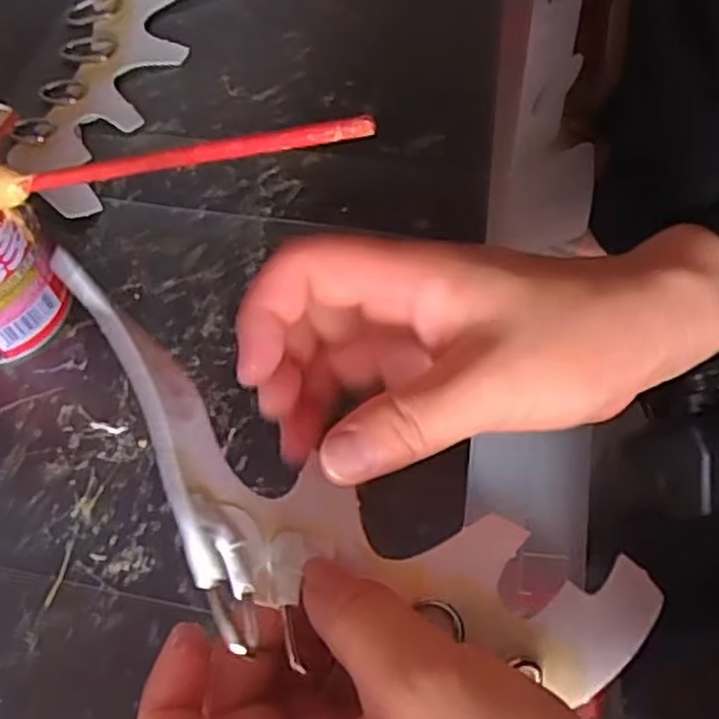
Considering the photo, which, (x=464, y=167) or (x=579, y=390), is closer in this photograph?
(x=579, y=390)

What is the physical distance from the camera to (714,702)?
242 millimetres

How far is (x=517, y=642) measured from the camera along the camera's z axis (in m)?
0.215

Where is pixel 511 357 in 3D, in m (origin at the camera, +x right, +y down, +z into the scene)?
(0.040, 0.000, 0.198)

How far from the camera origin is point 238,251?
33.7 centimetres

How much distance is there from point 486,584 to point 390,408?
0.060 meters

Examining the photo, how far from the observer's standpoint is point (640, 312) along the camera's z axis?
0.204 meters

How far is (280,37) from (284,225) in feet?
0.447

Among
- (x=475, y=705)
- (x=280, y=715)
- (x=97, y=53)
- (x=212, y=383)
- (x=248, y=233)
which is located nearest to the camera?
(x=475, y=705)

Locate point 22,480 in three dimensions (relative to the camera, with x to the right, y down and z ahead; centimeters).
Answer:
(-13.2, 4.7, 29.1)

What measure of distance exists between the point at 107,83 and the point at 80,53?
0.034 m

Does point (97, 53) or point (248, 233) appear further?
point (97, 53)

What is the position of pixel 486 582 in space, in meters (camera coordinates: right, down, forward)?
(0.037, 0.064, 0.216)

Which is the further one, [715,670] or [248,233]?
[248,233]

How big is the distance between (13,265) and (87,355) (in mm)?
51

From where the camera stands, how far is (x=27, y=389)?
31.3 centimetres

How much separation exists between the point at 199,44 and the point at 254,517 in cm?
31.1

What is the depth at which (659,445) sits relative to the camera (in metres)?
0.247

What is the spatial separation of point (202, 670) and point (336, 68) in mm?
311

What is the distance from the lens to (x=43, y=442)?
29.9 centimetres

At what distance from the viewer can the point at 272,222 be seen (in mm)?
345

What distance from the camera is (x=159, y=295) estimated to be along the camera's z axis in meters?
0.327

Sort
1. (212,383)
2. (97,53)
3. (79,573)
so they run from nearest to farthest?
(79,573) < (212,383) < (97,53)
